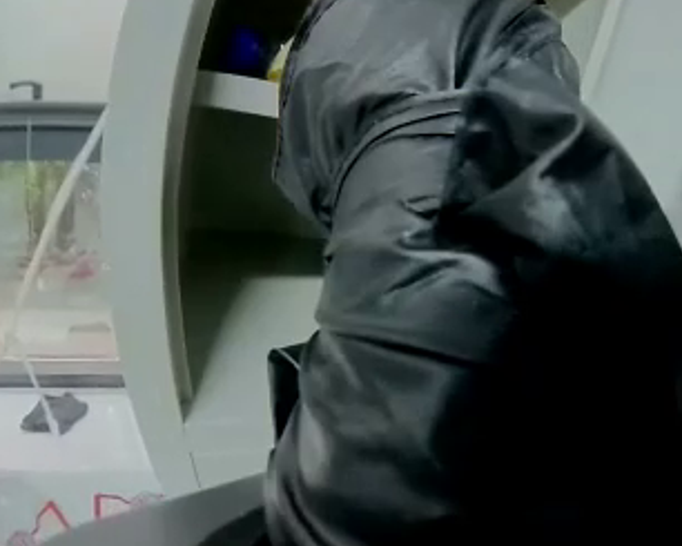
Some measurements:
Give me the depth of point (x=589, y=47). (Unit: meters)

0.180

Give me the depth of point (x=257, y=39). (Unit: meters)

0.296

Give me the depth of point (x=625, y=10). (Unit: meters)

0.158

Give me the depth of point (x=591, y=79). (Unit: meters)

0.183

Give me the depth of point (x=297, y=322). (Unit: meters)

0.385

